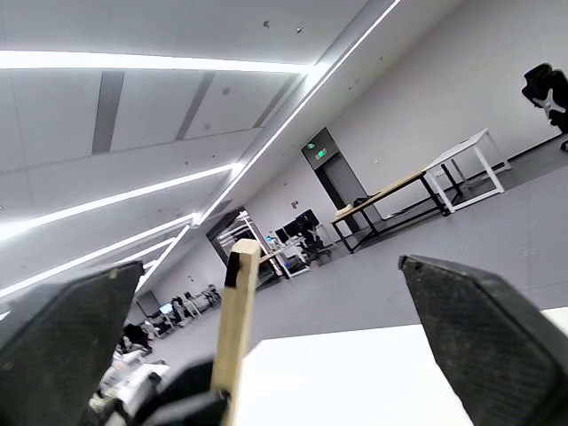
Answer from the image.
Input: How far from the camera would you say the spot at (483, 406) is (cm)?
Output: 6.3 cm
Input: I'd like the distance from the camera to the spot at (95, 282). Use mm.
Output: 70 mm
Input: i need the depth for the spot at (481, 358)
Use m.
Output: 0.063 m
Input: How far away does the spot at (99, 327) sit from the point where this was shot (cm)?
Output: 7.2 cm
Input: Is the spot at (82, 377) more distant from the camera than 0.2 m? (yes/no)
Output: no
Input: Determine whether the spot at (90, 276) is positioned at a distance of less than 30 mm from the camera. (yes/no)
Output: no
